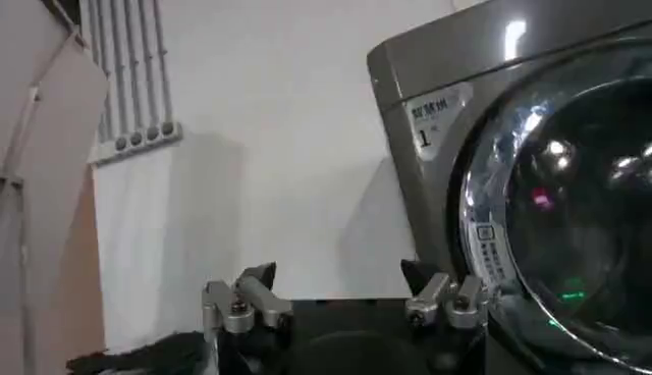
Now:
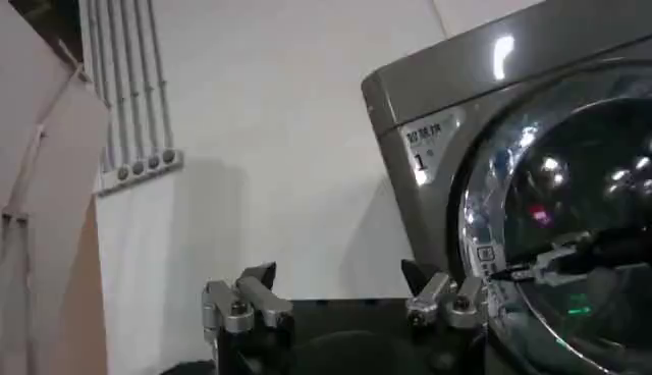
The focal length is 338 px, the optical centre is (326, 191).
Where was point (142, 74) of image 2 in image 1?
[141, 42]
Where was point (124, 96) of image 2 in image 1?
[123, 64]
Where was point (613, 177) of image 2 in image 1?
[619, 164]
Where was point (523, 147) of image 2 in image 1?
[529, 127]
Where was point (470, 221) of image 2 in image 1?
[470, 204]
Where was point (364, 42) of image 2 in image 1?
[371, 17]
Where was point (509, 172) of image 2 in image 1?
[513, 154]
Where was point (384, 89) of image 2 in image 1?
[390, 62]
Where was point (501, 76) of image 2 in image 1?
[512, 53]
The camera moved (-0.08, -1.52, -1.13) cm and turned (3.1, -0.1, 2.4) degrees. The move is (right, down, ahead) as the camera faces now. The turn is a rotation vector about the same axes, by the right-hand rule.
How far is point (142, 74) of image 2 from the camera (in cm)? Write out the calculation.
Same point in image 1: (141, 42)
Lens distortion: small
Without the rotation = (141, 42) rotated by (-3.1, 0.1, -2.4) degrees = (140, 71)
Disparity in y = 71 - 74 = -3 px, too small to triangulate
Depth ≈ 185.4 cm
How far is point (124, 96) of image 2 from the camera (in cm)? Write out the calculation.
Same point in image 1: (123, 64)
Lens distortion: small
Without the rotation = (123, 64) rotated by (-3.1, 0.1, -2.4) degrees = (123, 93)
Disparity in y = 93 - 96 = -3 px, too small to triangulate
Depth ≈ 185.3 cm
